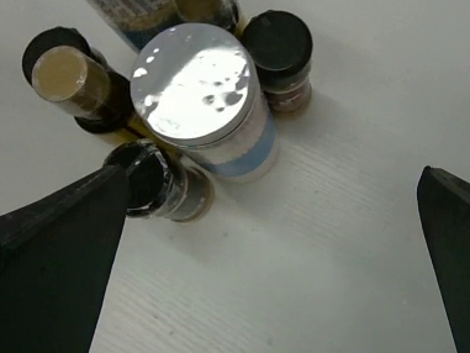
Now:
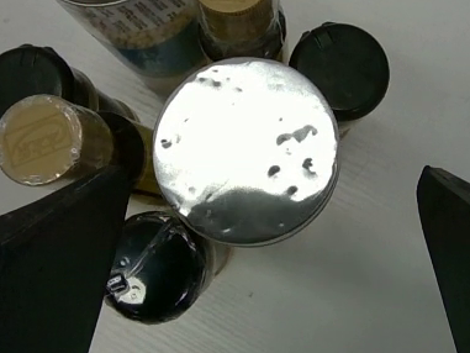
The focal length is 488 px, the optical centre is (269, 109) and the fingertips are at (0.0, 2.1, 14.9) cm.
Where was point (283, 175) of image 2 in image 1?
[216, 100]
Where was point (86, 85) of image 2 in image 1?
[101, 60]
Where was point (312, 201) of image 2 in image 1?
[233, 117]
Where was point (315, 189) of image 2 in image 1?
[234, 109]
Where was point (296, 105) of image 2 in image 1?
[224, 54]
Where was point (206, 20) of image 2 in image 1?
[176, 3]
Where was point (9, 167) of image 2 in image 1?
[40, 89]
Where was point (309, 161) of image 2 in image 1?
[234, 93]
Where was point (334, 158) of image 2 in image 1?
[253, 94]
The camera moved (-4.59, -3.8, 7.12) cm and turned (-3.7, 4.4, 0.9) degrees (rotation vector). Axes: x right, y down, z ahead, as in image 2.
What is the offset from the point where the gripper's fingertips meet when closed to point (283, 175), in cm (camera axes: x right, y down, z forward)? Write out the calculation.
Match in image 1: (216, 100)
Lens distortion: small
With the camera's turn undone = (216, 100) rotated by (3.7, -4.4, -0.9) degrees = (177, 69)
Shift in x = 177 - 283 = -106 px
Pixels from centre = 177 - 269 = -92 px
Depth = (focal length · move right - pixels from centre · move ahead) / shift = (488 · (-4.59) - (-92) · 7.12) / (-106) = (-2239.92 - (-655.04)) / (-106) = -1584.88 / (-106) = 15.0 cm
Right of the camera = (x - centre x) · depth / focal length = (283 - 269) · 15.0 / 488 = 0.4 cm
Down from the camera = (y - centre y) · depth / focal length = (175 - 109) · 15.0 / 488 = 2.0 cm
Offset = (right, down, depth) - fingertips = (0.4, 2.0, 15.0) - (0.0, 2.1, 14.9) = (0.4, -0.1, 0.1) cm
Would closing now pinch that exact spot? yes
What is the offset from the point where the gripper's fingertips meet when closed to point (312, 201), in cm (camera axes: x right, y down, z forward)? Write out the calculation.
Match in image 1: (233, 117)
Lens distortion: small
With the camera's turn undone = (233, 117) rotated by (3.7, -4.4, -0.9) degrees = (195, 86)
Shift in x = 195 - 312 = -117 px
Pixels from centre = 195 - 269 = -74 px
Depth = (focal length · move right - pixels from centre · move ahead) / shift = (488 · (-4.59) - (-74) · 7.12) / (-117) = (-2239.92 - (-526.88)) / (-117) = -1713.04 / (-117) = 14.6 cm
Right of the camera = (x - centre x) · depth / focal length = (312 - 269) · 14.6 / 488 = 1.3 cm
Down from the camera = (y - centre y) · depth / focal length = (201 - 109) · 14.6 / 488 = 2.8 cm
Offset = (right, down, depth) - fingertips = (1.3, 2.8, 14.6) - (0.0, 2.1, 14.9) = (1.3, 0.7, -0.3) cm
Would closing now pinch that exact spot? yes
